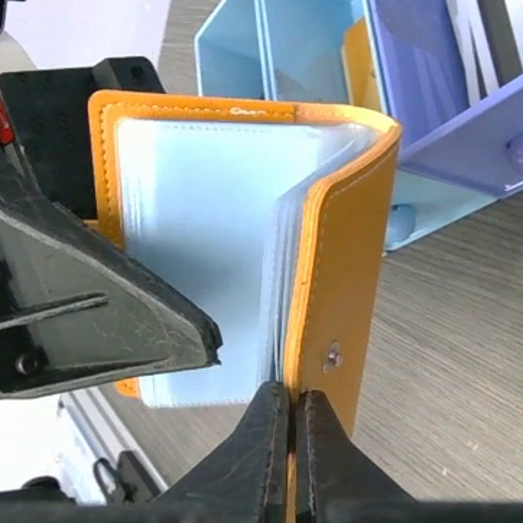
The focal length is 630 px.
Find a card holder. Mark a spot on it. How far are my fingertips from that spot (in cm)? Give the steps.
Where the fingertips would meet: pixel (294, 398), depth ≈ 14.9 cm
Card holder: pixel (246, 184), depth ≈ 15.2 cm
Forward = object depth − fingertip depth = 15.2 − 14.9 = 0.3 cm
Right of the fingertips ≈ -1.2 cm
Down from the fingertips ≈ -5.2 cm
Total distance = √(forward² + right² + down²) = √(0.3² + (-1.2)² + (-5.2)²) = 5.3 cm
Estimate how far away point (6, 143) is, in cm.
20.1
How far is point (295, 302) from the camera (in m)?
0.131
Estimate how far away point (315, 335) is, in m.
0.136
